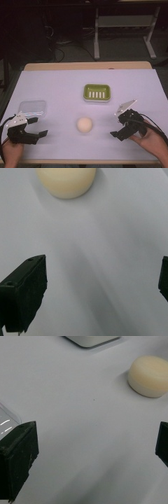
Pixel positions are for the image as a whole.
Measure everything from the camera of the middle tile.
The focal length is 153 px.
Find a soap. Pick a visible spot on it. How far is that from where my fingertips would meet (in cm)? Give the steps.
Where the fingertips would meet: pixel (99, 260), depth ≈ 11.2 cm
Soap: pixel (66, 180), depth ≈ 15.2 cm
Ahead = object depth - fingertip depth = 15.2 - 11.2 = 4.0 cm
Right of the fingertips ≈ -3.1 cm
Down from the fingertips ≈ -7.8 cm
Total distance = sqrt(ahead^2 + right^2 + down^2) = sqrt(4.0^2 + (-3.1)^2 + (-7.8)^2) = 9.3 cm
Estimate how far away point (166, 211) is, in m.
0.18
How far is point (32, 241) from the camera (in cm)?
17.2
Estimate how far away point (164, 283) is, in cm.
8.8
